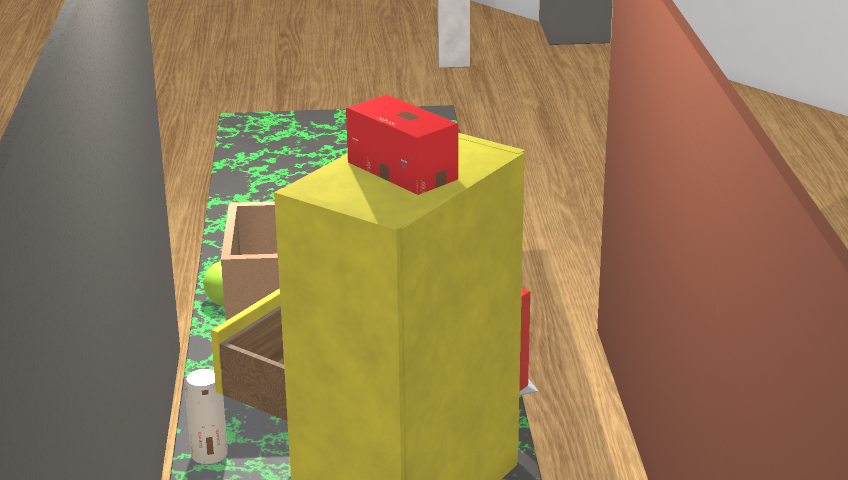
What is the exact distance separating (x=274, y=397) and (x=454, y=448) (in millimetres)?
252

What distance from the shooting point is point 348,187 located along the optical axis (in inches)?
73.46

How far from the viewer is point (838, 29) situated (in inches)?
192.31

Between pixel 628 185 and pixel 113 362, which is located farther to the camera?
pixel 628 185

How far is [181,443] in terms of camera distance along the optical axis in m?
2.23

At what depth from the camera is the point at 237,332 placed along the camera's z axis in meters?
2.09

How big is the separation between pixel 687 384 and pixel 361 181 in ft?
3.65

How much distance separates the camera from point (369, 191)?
1.85 m

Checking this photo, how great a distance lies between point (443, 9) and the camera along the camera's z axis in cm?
530.4

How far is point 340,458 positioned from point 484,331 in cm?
25.0

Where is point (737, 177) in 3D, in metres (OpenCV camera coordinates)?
(0.492, -0.098, 2.378)

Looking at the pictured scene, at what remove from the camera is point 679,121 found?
9.055ft

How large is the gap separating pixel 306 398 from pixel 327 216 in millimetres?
279

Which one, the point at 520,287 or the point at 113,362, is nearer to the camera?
the point at 520,287

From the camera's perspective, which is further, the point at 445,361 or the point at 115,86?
the point at 115,86

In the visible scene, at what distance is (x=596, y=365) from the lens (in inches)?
141.21

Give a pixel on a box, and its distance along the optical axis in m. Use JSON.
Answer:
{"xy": [402, 143], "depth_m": 1.834}

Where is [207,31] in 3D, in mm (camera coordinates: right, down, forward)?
(-827, -797, 5790)
